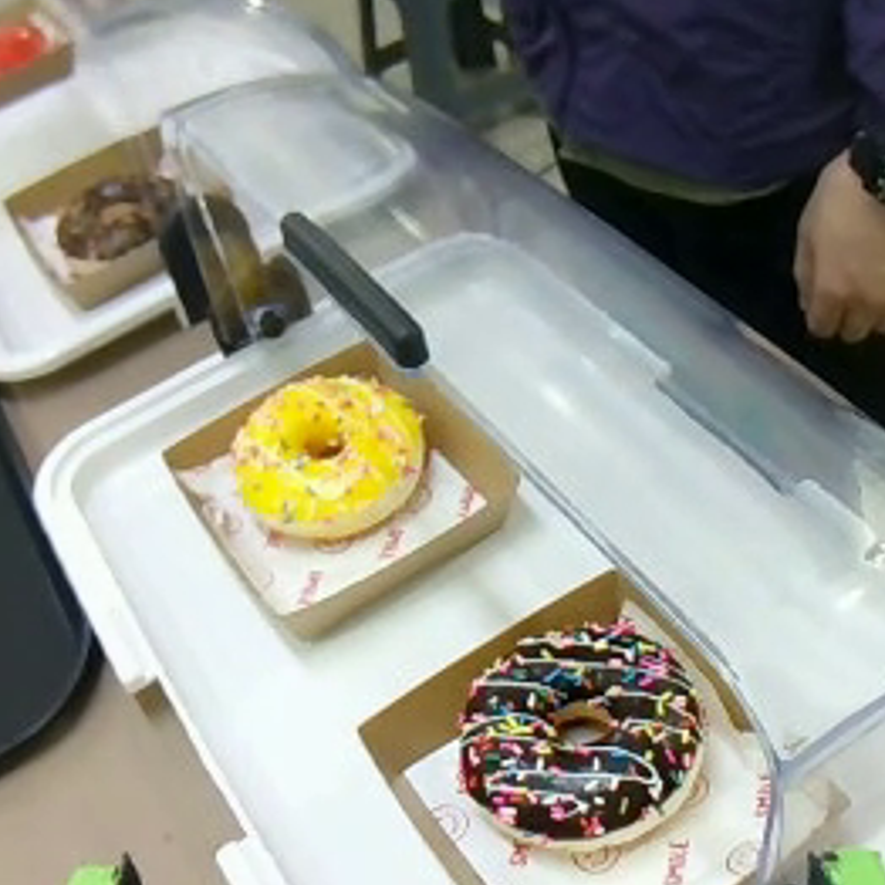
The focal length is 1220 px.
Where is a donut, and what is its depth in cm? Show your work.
Position in the image: (548, 785)
Endpoints: (461, 736), (700, 736)
Apparent size = 700 - 461 = 239 px
Physical size ≈ 9.1 cm
Distance = focal length · physical size / apparent size = 1220 · 9.1 / 239 = 46.5 cm
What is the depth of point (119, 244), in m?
0.75
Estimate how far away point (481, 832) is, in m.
0.47
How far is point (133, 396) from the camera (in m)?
0.69
